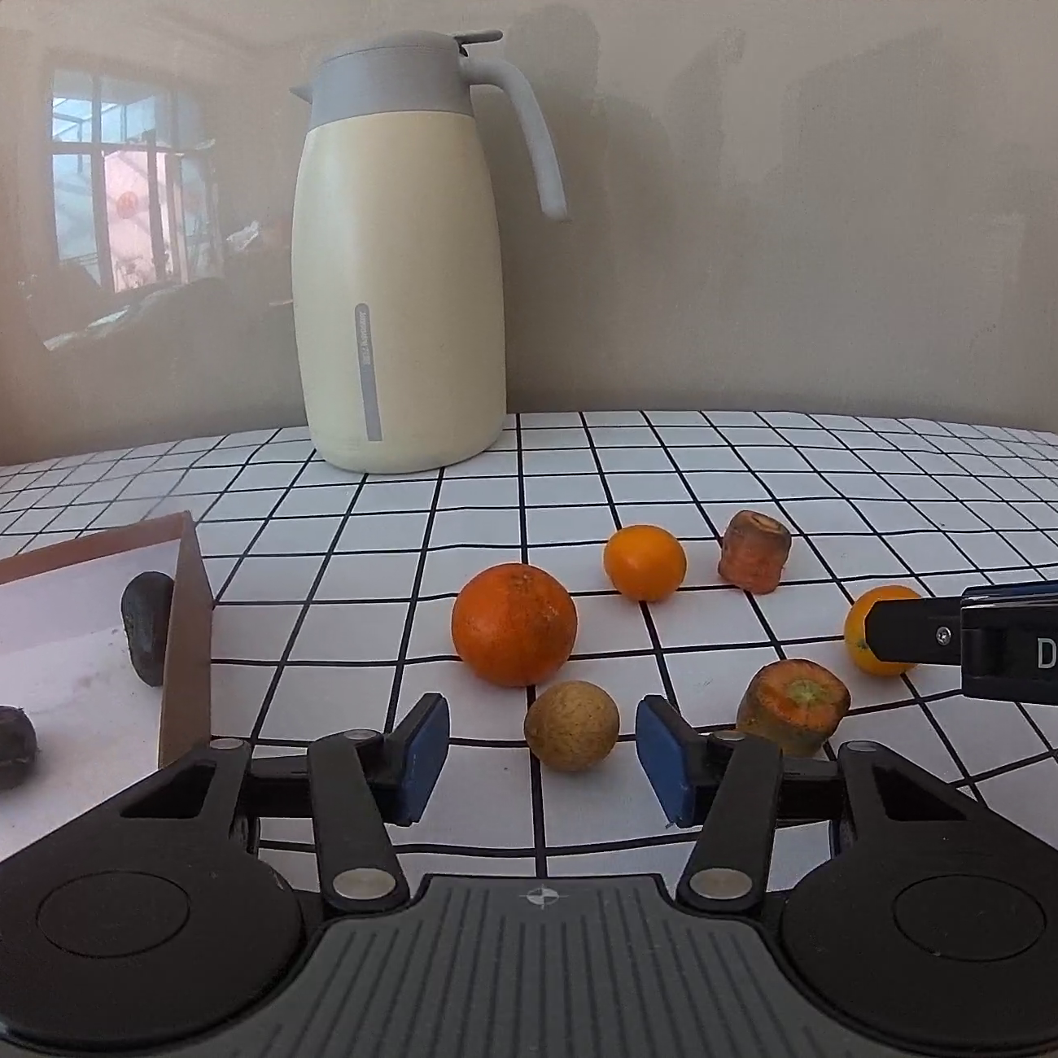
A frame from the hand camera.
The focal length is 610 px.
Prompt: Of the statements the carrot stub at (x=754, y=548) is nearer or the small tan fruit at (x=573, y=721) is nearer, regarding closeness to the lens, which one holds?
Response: the small tan fruit is nearer

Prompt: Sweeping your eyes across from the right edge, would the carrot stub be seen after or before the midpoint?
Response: before

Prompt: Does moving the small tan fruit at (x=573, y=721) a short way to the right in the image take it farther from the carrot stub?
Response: no

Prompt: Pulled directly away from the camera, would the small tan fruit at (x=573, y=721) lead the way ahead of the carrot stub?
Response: no

